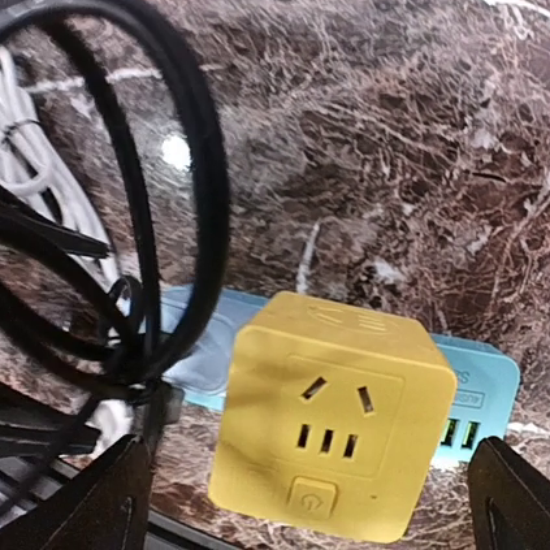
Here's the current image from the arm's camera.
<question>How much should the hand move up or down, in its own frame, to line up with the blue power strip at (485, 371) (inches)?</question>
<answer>1.3 in down</answer>
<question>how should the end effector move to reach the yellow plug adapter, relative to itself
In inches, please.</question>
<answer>0.3 in to the right / 0.2 in up / 0.8 in forward</answer>
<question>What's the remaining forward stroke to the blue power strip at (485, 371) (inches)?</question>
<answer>2.6 in</answer>
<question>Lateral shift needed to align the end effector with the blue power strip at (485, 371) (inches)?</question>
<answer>2.8 in to the right</answer>
